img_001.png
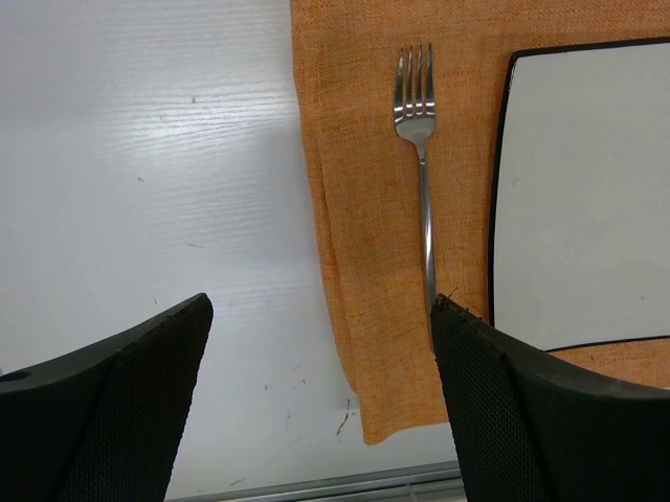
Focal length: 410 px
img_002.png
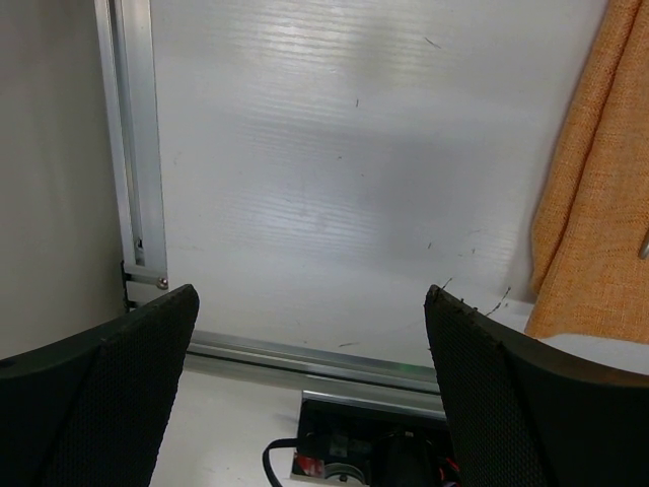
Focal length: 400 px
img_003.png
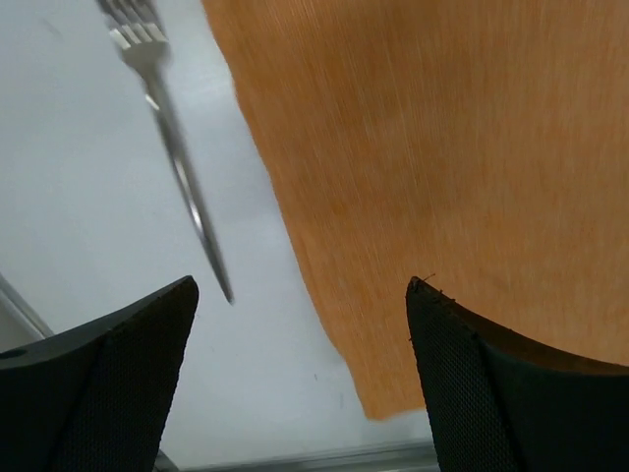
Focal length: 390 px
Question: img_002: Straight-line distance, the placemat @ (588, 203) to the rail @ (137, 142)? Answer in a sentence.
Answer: I'd say 30.4 centimetres.

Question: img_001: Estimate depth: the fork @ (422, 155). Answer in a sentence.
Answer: Its depth is about 26.5 centimetres.

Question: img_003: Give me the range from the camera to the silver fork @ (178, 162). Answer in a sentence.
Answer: I'd estimate 23.5 centimetres.

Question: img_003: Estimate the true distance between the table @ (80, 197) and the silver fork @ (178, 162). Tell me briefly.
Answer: Best guess: 7.6 centimetres.

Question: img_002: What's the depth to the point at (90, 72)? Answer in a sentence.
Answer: That's 28.2 centimetres.

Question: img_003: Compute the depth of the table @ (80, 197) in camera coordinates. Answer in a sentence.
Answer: It's 25.3 centimetres away.

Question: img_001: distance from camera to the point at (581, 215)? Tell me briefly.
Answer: About 28.5 centimetres from the camera.

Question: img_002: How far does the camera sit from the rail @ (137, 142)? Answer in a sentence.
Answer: It's 29.0 centimetres away.

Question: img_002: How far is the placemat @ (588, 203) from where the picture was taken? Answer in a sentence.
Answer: The placemat @ (588, 203) sits about 23.6 centimetres away.

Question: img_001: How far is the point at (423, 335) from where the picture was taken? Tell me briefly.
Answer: Estimated at 32.1 centimetres.

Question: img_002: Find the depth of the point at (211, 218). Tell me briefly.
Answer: Around 30.0 centimetres.

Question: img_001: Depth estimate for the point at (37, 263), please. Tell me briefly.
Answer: 28.9 centimetres from the camera.

